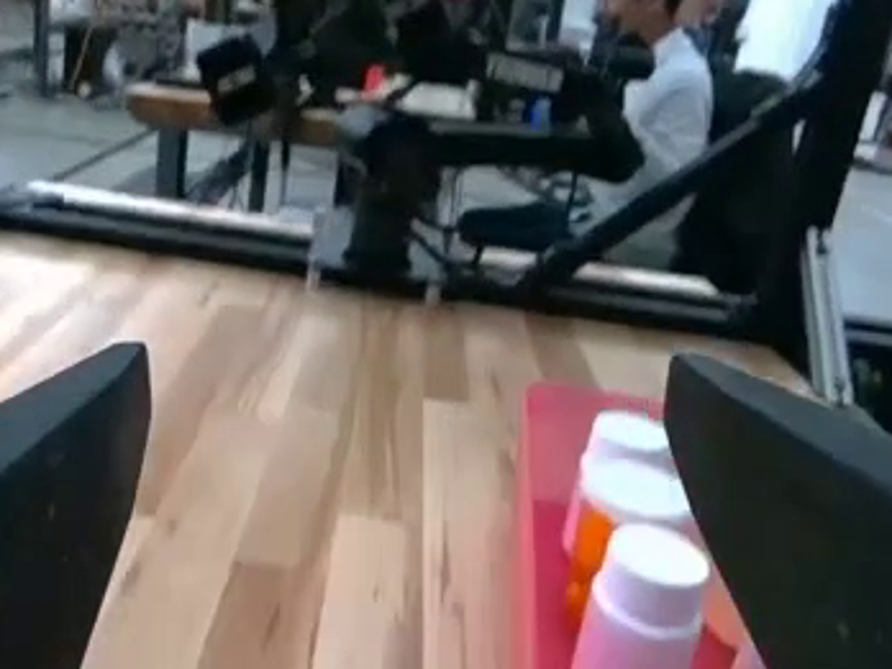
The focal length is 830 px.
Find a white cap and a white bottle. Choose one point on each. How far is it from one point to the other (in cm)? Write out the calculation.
White cap: at (657, 567), depth ~ 30.1 cm
White bottle: at (639, 629), depth ~ 30.0 cm
Offset across the image ~ 2.3 cm
Depth offset = 30.1 - 30.0 = 0.1 cm
Straight-line distance = sqrt(offset across the image**2 + depth offset**2) = sqrt(2.3**2 + 0.1**2) = 2.3 cm
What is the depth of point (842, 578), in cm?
7.7
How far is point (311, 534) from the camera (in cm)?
41.3
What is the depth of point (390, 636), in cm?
35.3
